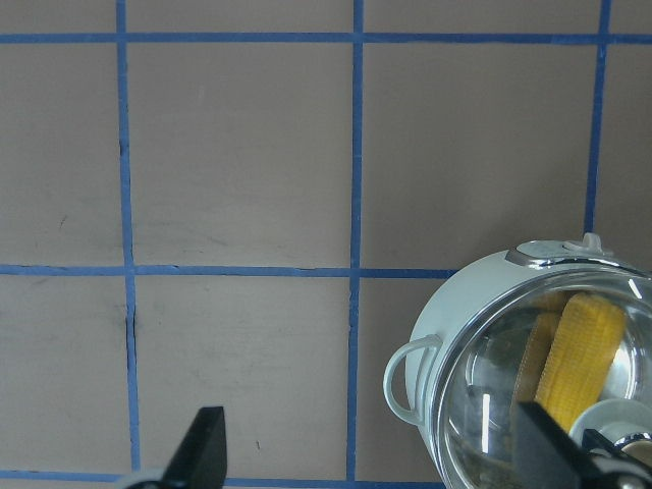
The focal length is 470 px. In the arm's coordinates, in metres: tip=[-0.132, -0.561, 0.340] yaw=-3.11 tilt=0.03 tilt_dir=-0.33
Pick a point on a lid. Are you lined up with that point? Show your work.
Lid: at (562, 341)
Where the gripper would land: (351, 270)
Error right in the image ~ 0.185 m
Error up in the image ~ -0.053 m
Image right, in the arm's axes = (cos(yaw), sin(yaw)) = (cos(-3.11), sin(-3.11)) = (-1.000, -0.032)
Image up, in the arm's axes = (-sin(yaw), cos(yaw)) = (0.032, -1.000)
Move = error right * image right + error up * image up = 0.185 * (-1.000, -0.032) + (-0.053) * (0.032, -1.000) = (-0.187, 0.047) m
New position = tip + move = (-0.132, -0.561) + (-0.187, 0.047) = (-0.319, -0.514) m
Distance to move = sqrt((-0.187)**2 + 0.047**2) = 0.193 m
Lined up (within 0.02 m)? 0.193 >= 0.02, so no
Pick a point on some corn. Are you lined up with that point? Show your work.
Corn: at (592, 325)
Where the gripper would land: (351, 270)
Error right in the image ~ 0.205 m
Error up in the image ~ -0.034 m
Image right, in the arm's axes = (cos(yaw), sin(yaw)) = (cos(-3.11), sin(-3.11)) = (-1.000, -0.032)
Image up, in the arm's axes = (-sin(yaw), cos(yaw)) = (0.032, -1.000)
Move = error right * image right + error up * image up = 0.205 * (-1.000, -0.032) + (-0.034) * (0.032, -1.000) = (-0.206, 0.027) m
New position = tip + move = (-0.132, -0.561) + (-0.206, 0.027) = (-0.338, -0.534) m
Distance to move = sqrt((-0.206)**2 + 0.027**2) = 0.208 m
Lined up (within 0.02 m)? 0.208 >= 0.02, so no
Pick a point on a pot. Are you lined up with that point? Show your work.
Pot: at (474, 389)
Where the gripper would land: (351, 270)
Error right in the image ~ 0.118 m
Error up in the image ~ -0.110 m
Image right, in the arm's axes = (cos(yaw), sin(yaw)) = (cos(-3.11), sin(-3.11)) = (-1.000, -0.032)
Image up, in the arm's axes = (-sin(yaw), cos(yaw)) = (0.032, -1.000)
Move = error right * image right + error up * image up = 0.118 * (-1.000, -0.032) + (-0.110) * (0.032, -1.000) = (-0.122, 0.106) m
New position = tip + move = (-0.132, -0.561) + (-0.122, 0.106) = (-0.254, -0.455) m
Distance to move = sqrt((-0.122)**2 + 0.106**2) = 0.162 m
Lined up (within 0.02 m)? 0.162 >= 0.02, so no
